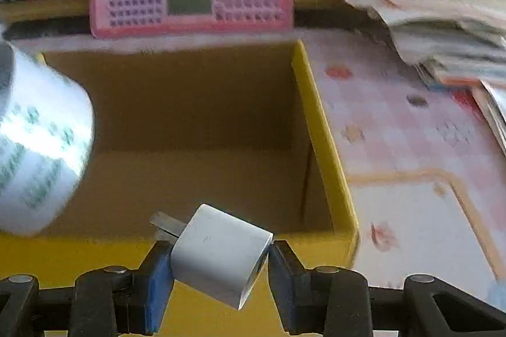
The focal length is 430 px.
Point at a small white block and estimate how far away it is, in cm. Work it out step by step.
Position in the image: (218, 255)
Endpoints: (179, 237), (258, 273)
Apparent span = √((258 − 179)² + (273 − 237)²) = 87 px
Actual span ≈ 2.6 cm
Distance = focal length × actual span / apparent span = 430 × 2.6 / 87 = 12.9 cm
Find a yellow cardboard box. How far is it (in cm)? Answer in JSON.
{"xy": [228, 129], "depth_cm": 41.7}
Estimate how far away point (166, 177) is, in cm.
40.5
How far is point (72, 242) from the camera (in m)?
0.202
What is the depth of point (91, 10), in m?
0.645
